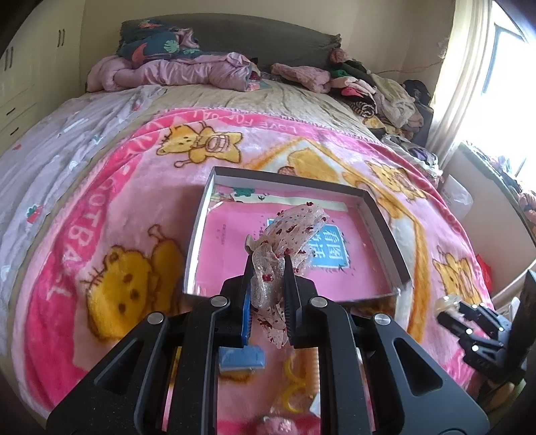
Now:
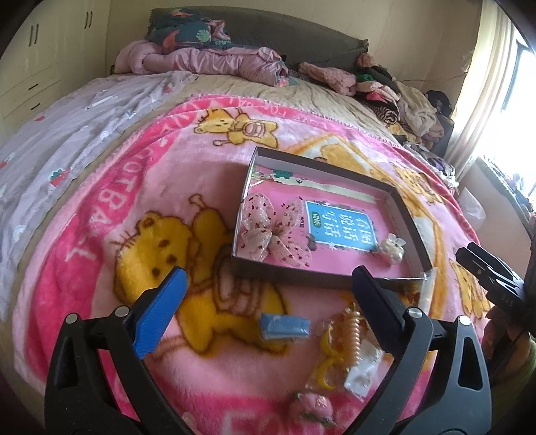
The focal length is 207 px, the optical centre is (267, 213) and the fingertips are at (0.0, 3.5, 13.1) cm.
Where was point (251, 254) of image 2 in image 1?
[205, 286]
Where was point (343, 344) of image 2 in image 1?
[306, 370]
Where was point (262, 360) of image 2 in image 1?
[226, 387]
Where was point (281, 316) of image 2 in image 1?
[235, 350]
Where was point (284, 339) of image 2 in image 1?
[241, 370]
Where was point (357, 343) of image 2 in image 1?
[318, 371]
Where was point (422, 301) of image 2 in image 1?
[399, 315]
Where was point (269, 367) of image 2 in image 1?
[234, 394]
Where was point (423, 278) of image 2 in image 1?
[397, 293]
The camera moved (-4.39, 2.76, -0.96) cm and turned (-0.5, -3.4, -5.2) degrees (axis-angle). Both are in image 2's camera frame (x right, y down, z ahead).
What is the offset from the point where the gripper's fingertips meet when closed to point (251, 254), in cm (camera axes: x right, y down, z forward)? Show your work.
Match in image 1: (205, 286)
Lens distortion: too large to triangulate
Estimated depth ≈ 21.6 cm
Right of the camera = (x - centre x) · depth / focal length = (251 - 267) · 21.6 / 207 = -1.7 cm
Down from the camera = (y - centre y) · depth / focal length = (254 - 213) · 21.6 / 207 = 4.3 cm
From the fingertips = (right, down, depth) - fingertips = (-1.7, 4.3, 21.6) - (0.0, 3.5, 13.1) = (-1.7, 0.8, 8.5) cm
Is that point where the fingertips would close? no
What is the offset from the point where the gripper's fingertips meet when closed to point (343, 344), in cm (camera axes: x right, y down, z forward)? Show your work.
Match in image 1: (306, 370)
Lens distortion: too large to triangulate
Estimated depth ≈ 17.2 cm
Right of the camera ≈ 7.8 cm
Down from the camera ≈ 13.5 cm
From the fingertips = (right, down, depth) - fingertips = (7.8, 13.5, 17.2) - (0.0, 3.5, 13.1) = (7.8, 10.0, 4.1) cm
Is that point where the fingertips would close? no
